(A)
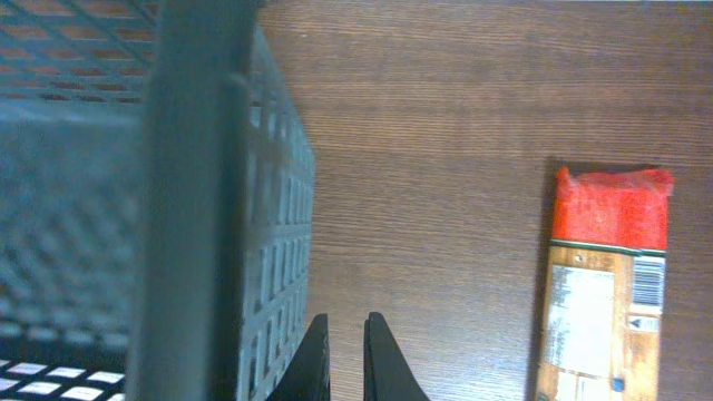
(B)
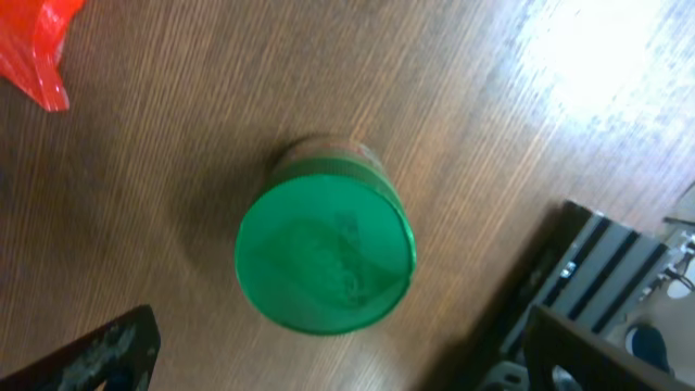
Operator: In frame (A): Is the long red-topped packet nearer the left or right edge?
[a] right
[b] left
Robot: [a] right
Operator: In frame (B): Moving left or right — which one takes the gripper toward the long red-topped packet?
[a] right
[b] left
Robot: [b] left
